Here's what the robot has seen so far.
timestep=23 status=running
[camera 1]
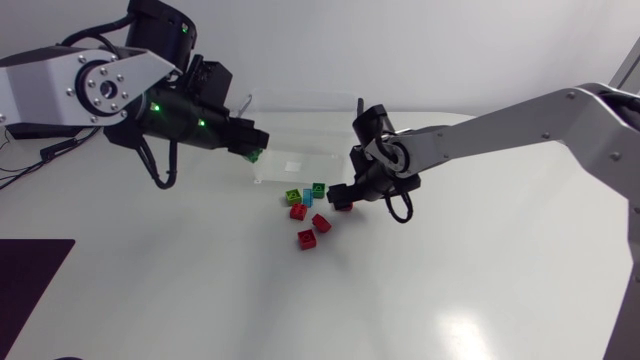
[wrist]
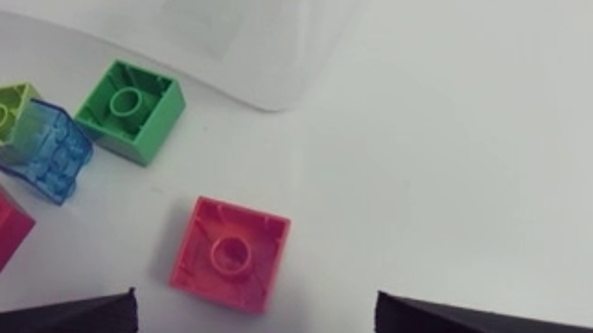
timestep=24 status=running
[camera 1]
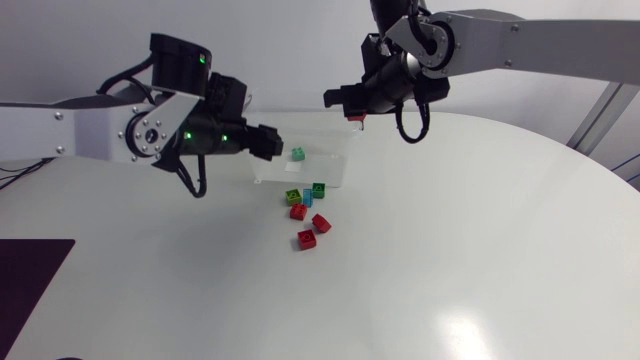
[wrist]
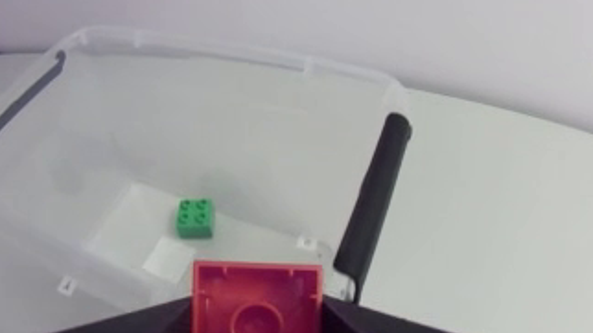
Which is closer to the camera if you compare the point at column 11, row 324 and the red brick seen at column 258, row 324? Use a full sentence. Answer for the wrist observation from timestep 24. Looking at the point at column 11, row 324 and the red brick seen at column 258, row 324, what sits nearer the lens is the red brick seen at column 258, row 324.
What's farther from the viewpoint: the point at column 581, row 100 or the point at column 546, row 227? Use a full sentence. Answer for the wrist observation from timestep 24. Given the point at column 581, row 100 and the point at column 546, row 227, the farther one from the lens is the point at column 581, row 100.
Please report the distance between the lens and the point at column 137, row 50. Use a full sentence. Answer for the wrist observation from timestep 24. Along the camera's viewing axis, the point at column 137, row 50 is 305 mm out.
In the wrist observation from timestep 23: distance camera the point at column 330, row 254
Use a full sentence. The point at column 330, row 254 lies at roughly 152 mm from the camera.
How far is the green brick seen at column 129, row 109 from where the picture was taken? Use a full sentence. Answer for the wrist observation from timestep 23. The green brick seen at column 129, row 109 has a depth from the camera of 159 mm.
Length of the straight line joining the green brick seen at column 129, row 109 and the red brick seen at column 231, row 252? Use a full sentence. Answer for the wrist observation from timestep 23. The 3D distance between the green brick seen at column 129, row 109 and the red brick seen at column 231, row 252 comes to 74 mm.
